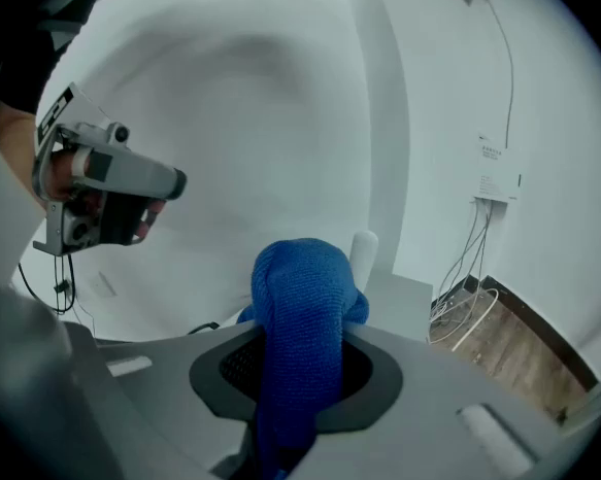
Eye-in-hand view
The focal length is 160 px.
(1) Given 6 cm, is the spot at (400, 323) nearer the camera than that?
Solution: No
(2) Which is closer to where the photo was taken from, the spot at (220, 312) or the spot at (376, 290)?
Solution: It's the spot at (376, 290).
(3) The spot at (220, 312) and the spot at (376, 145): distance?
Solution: That's roughly 59.0 cm.
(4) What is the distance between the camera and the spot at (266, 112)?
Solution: The camera is 24.7 cm from the spot at (266, 112).
